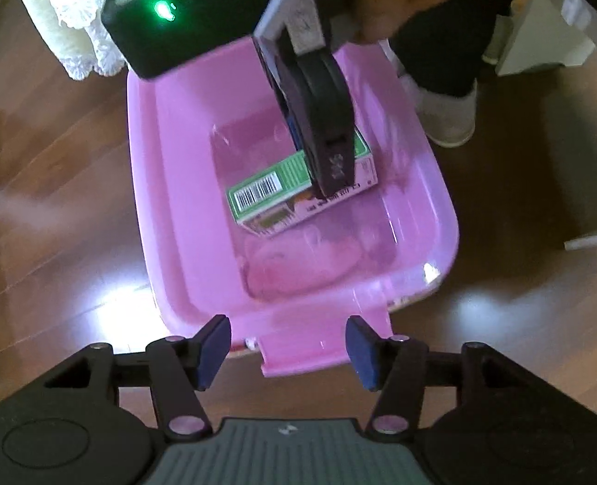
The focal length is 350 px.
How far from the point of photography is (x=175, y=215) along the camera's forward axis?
22.1cm

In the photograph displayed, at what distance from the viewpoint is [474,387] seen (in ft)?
0.224

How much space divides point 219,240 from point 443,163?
0.366m

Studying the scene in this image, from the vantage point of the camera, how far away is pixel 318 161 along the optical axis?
0.146m

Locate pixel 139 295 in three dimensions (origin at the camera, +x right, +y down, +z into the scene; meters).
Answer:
(-0.275, 0.092, 0.552)

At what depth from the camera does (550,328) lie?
0.418 metres

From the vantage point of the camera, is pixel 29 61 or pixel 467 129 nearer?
pixel 467 129

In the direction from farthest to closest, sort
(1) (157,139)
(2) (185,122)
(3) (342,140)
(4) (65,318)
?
(4) (65,318), (2) (185,122), (1) (157,139), (3) (342,140)

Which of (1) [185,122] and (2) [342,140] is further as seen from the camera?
(1) [185,122]

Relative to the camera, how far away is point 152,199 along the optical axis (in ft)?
0.669

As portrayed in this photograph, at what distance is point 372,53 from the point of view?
0.183 metres

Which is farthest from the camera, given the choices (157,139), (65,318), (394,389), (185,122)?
(65,318)

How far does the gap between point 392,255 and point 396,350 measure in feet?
0.632

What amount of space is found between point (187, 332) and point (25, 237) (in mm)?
761

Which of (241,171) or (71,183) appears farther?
(71,183)

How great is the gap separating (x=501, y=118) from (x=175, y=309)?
544 millimetres

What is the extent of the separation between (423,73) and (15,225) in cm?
93.8

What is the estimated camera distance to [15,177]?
2.264ft

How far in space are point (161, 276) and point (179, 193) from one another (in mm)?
72

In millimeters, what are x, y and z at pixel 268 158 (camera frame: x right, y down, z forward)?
(-28, -77, 315)

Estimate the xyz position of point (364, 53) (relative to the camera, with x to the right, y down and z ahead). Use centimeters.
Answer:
(4.1, -11.4, 18.6)

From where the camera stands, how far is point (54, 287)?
60.3 cm

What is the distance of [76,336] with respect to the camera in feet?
1.883
